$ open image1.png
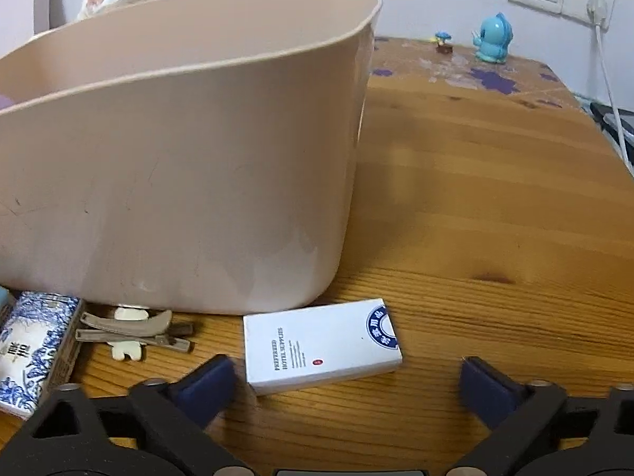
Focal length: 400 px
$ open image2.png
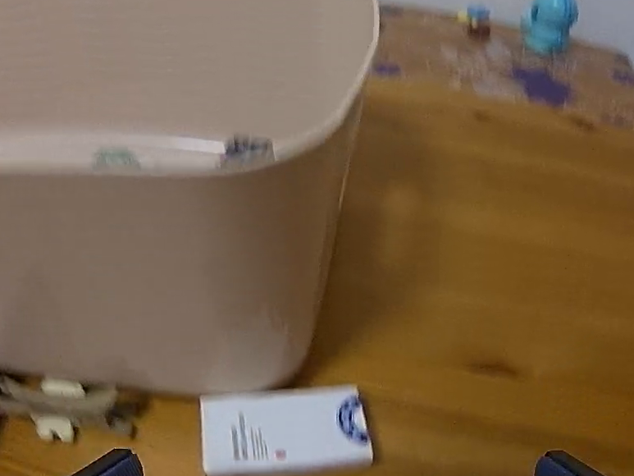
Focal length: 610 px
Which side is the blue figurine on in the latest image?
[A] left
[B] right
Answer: [B]
